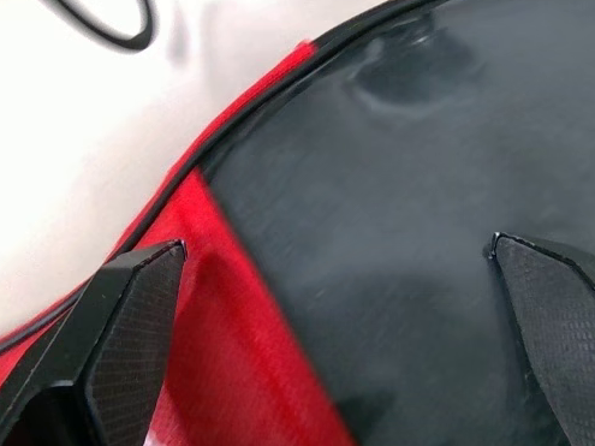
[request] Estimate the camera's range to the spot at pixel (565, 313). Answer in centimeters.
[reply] Roughly 8.0 centimeters.
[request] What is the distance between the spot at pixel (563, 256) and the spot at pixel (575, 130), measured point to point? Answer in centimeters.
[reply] Roughly 5.2 centimeters.
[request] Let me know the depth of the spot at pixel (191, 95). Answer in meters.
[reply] Roughly 0.162 meters.
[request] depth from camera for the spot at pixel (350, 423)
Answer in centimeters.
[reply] Roughly 9.2 centimeters.
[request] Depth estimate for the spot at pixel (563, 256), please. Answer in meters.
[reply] Roughly 0.081 meters.
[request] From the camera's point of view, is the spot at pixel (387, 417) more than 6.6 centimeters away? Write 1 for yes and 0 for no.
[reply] 1
